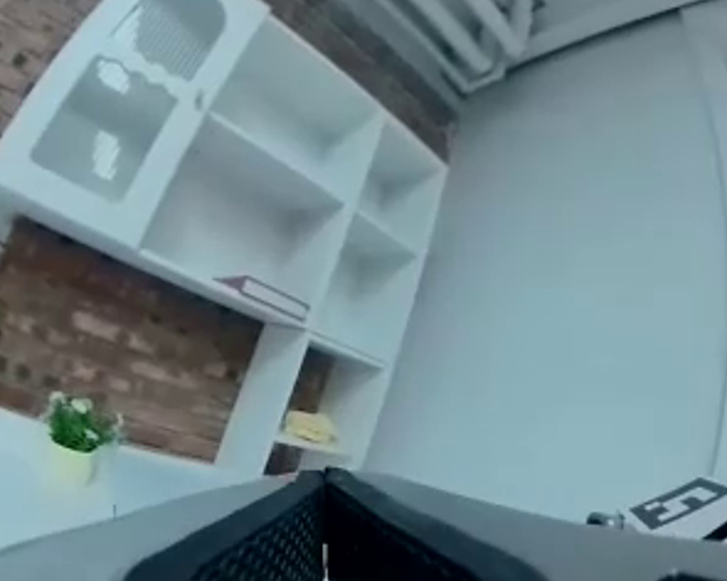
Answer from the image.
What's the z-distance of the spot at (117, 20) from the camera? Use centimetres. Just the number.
51.3

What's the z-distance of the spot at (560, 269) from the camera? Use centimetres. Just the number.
110.5

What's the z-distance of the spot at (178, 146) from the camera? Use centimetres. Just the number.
60.7

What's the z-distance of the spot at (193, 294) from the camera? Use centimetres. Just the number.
92.2

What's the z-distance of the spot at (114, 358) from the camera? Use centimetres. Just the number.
78.9

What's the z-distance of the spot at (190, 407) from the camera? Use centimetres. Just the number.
91.7

